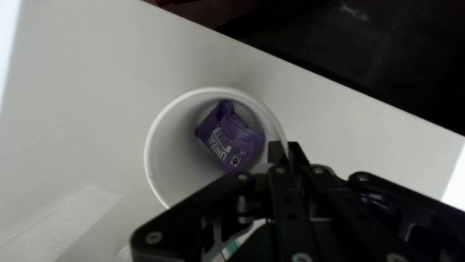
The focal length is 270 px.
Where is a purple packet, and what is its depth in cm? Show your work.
Location: (233, 138)
Edges: (214, 156), (245, 123)
Apparent span = sqrt((245 - 214)^2 + (156 - 123)^2) = 45 px
Real span ≈ 4.0 cm
Distance from the camera = focal length * real span / apparent span = 270 * 4.0 / 45 = 24.0 cm
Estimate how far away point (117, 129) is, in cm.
28.8
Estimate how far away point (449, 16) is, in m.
1.09
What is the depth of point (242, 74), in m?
0.28
